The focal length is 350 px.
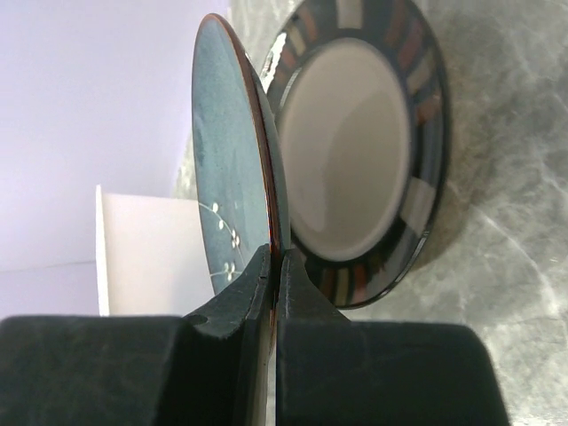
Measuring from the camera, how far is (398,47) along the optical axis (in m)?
0.190

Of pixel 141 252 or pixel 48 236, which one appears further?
pixel 48 236

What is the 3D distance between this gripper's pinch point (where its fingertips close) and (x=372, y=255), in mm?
92

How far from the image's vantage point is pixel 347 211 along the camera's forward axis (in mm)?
249

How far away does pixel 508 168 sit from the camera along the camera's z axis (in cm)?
17.4

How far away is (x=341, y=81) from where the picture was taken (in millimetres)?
246

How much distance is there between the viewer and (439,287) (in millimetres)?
211

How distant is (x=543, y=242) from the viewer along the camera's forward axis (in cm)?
16.1

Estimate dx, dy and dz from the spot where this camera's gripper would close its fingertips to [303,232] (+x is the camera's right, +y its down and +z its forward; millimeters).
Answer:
(16, 0, 148)

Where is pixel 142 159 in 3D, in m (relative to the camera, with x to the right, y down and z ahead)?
(-0.320, -0.112, 0.749)

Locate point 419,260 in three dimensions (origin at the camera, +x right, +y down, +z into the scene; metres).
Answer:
(0.083, 0.032, 0.223)

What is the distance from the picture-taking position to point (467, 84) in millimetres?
191

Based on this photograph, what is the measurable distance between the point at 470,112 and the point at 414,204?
61 millimetres

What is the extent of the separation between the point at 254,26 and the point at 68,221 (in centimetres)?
69.4

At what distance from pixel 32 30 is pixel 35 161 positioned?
0.279m

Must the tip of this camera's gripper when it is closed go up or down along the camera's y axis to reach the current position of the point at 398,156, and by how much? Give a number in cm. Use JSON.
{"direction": "up", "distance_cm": 5.0}

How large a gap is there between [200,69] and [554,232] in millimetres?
209

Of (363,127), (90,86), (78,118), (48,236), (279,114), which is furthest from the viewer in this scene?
(48,236)

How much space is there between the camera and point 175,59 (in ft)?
1.865

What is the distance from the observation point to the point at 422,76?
0.572 ft

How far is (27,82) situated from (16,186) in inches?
10.79

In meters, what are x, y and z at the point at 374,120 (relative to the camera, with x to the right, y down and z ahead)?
(0.053, -0.058, 0.220)

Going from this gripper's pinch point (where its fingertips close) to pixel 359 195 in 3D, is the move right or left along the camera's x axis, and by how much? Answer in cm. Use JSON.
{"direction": "right", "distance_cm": 5.2}

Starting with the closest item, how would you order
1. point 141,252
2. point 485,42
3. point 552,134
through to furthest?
point 552,134, point 485,42, point 141,252

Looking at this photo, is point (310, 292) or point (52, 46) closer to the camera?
point (310, 292)

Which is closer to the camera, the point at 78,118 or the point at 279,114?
the point at 279,114

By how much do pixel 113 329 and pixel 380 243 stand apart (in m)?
0.196
